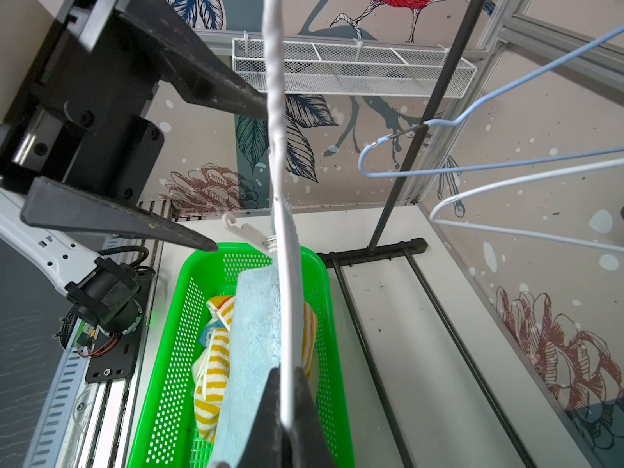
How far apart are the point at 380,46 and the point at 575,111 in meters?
0.346

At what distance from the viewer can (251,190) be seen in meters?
0.721

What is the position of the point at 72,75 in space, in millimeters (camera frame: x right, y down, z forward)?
(-112, -69, 110)

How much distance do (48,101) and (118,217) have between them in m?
0.058

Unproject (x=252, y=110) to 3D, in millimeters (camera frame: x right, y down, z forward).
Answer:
(-35, -67, 150)

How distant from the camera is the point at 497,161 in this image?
626 millimetres

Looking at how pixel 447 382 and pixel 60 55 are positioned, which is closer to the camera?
pixel 60 55

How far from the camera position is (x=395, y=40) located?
54.8 cm

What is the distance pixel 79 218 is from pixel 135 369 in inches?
17.13

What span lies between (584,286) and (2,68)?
73.2cm

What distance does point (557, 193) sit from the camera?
1.727 feet

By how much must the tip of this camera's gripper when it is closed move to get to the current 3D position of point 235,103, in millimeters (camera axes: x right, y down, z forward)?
(-37, -122, 56)

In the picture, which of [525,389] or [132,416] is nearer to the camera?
[132,416]

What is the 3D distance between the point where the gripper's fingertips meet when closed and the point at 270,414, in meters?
0.025

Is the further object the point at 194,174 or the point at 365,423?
the point at 194,174

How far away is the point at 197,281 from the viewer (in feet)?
1.559

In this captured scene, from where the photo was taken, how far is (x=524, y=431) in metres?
0.478

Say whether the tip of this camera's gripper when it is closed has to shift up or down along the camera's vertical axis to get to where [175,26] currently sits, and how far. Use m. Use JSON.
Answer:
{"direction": "up", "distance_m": 0.145}

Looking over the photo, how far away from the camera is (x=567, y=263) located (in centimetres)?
52.0

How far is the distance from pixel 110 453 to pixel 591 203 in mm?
838

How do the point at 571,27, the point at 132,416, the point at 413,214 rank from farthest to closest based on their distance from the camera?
the point at 413,214, the point at 571,27, the point at 132,416

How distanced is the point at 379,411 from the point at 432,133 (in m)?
0.630

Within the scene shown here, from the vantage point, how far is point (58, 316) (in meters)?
0.446

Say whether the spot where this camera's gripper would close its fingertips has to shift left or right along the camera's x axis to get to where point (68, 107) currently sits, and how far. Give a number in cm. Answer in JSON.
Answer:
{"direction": "left", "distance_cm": 10.4}

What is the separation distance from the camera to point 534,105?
0.546 metres

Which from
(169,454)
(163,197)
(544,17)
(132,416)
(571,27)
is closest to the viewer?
(169,454)

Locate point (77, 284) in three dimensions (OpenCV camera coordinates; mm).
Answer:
(-338, 67, 343)
